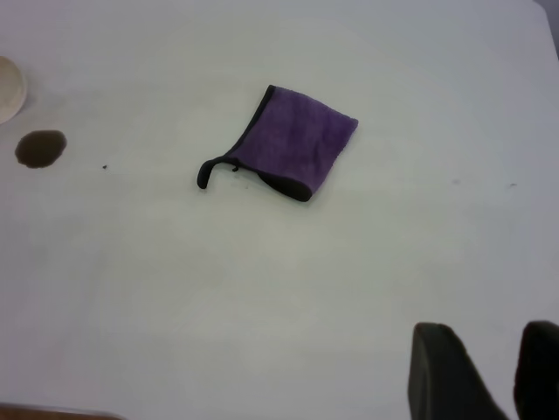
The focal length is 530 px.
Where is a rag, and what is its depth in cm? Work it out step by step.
Pixel: (297, 144)
Endpoints: (242, 132), (324, 181)
Size in the image = √((324 - 242)² + (181 - 132)²) = 96 px
Actual size ≈ 10.7 cm
Distance from the camera = focal length × actual size / size in the image = 530 × 10.7 / 96 = 59.1 cm
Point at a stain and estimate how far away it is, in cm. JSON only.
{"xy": [40, 147], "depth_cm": 56.9}
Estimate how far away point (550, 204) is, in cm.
55.3
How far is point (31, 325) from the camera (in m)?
0.47
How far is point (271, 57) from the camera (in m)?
0.64
